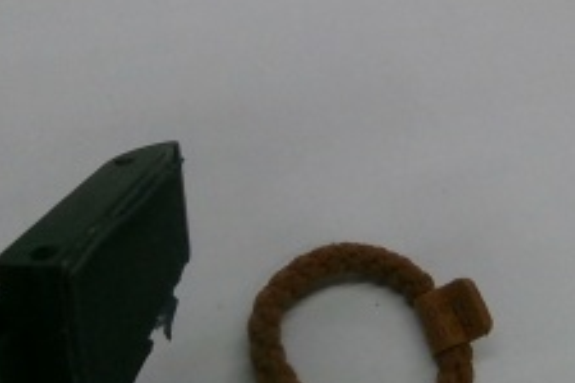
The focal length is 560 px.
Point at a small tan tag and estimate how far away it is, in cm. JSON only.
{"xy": [453, 312], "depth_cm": 13.4}
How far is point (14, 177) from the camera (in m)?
0.153
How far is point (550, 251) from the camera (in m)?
0.164
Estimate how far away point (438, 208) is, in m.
0.168
